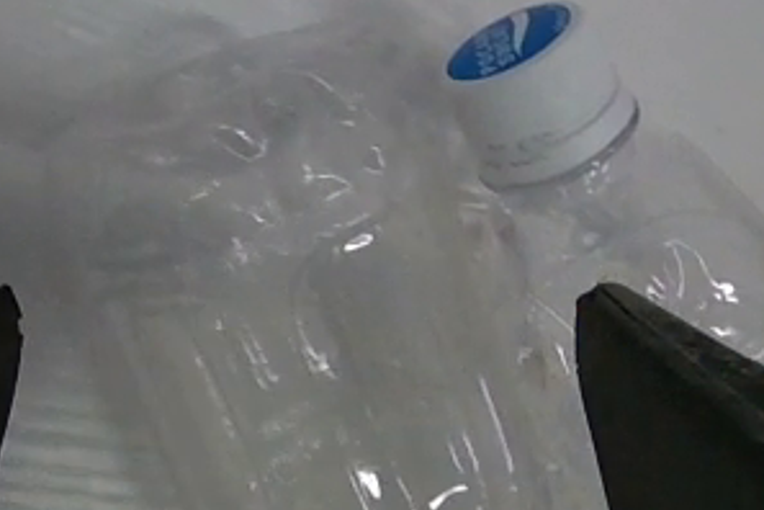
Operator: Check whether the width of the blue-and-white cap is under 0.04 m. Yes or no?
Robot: Yes
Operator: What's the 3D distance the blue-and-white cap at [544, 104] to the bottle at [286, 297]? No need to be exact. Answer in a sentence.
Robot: The real-world distance between the blue-and-white cap at [544, 104] and the bottle at [286, 297] is approximately 0.06 m.
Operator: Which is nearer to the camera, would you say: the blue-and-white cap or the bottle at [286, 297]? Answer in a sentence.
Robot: Out of the blue-and-white cap and the bottle at [286, 297], closest to the camera is the blue-and-white cap.
